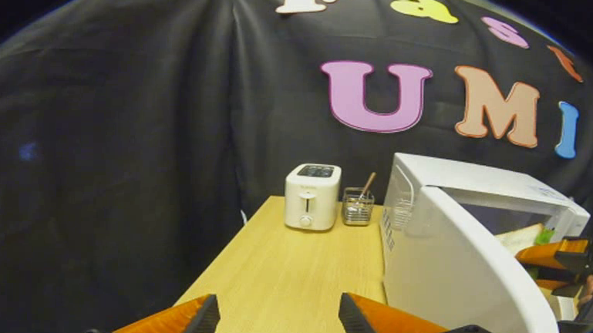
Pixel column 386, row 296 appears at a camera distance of 346 mm.
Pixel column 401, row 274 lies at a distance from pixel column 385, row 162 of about 440 mm.
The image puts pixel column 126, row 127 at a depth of 451 mm.
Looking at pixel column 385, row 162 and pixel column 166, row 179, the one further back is pixel column 385, row 162.
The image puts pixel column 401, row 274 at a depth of 322 mm.
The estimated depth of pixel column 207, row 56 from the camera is 676 mm.
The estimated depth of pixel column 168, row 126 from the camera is 568 mm.
